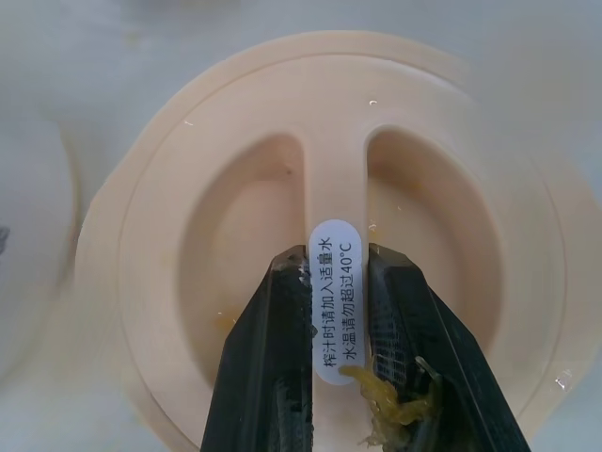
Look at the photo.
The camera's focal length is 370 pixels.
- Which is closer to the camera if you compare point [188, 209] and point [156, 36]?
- point [188, 209]
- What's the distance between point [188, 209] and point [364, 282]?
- 5.3 cm
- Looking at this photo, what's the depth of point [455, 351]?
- 6.3 cm
